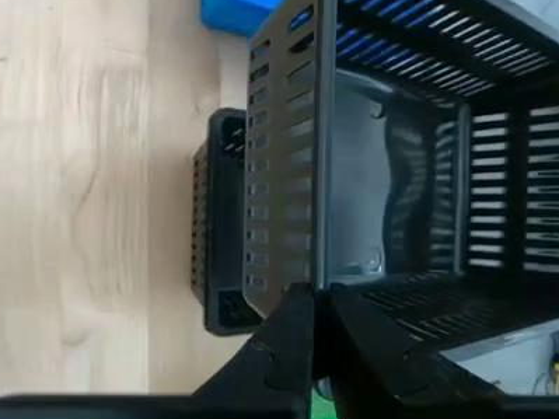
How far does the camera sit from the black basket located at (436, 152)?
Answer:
It's roughly 23.3 cm from the lens.
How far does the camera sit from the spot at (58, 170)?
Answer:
It's roughly 23.5 cm from the lens.
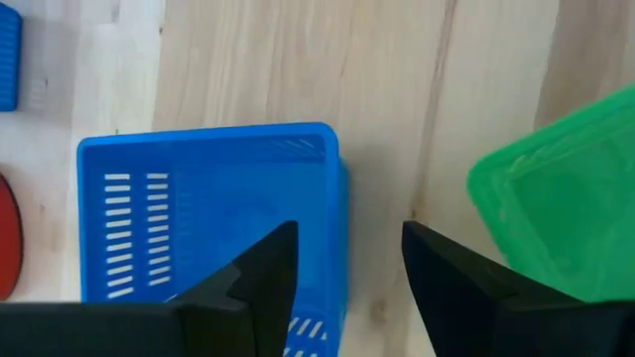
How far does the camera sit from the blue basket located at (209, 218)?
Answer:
It's roughly 21.4 cm from the lens.
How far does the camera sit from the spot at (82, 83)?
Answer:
It's roughly 25.8 cm from the lens.
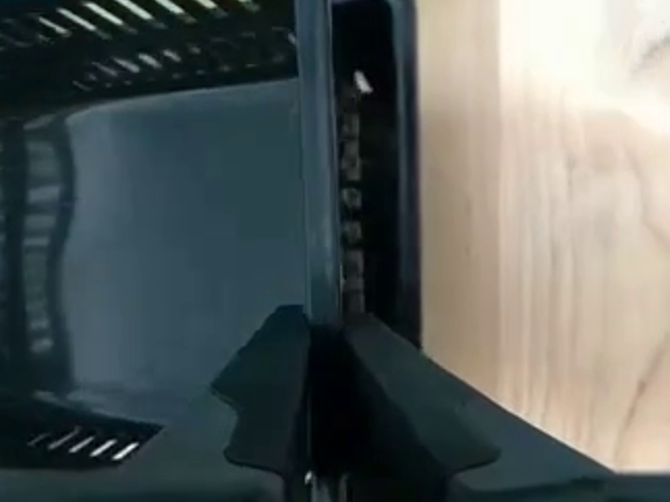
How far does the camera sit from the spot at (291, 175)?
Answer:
It's roughly 16.0 cm from the lens.
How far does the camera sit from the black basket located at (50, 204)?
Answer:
It's roughly 18.5 cm from the lens.
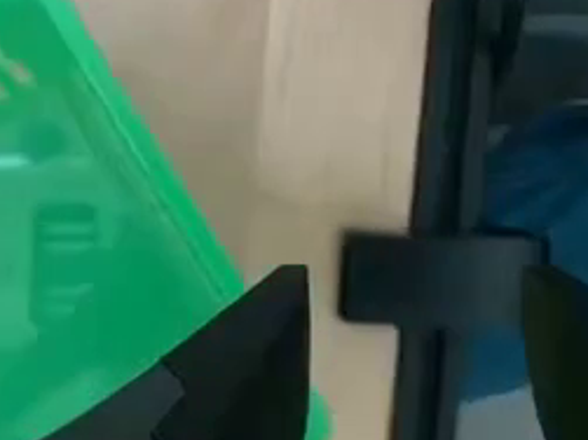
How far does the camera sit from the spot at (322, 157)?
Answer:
It's roughly 20.7 cm from the lens.
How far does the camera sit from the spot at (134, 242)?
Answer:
It's roughly 20.3 cm from the lens.
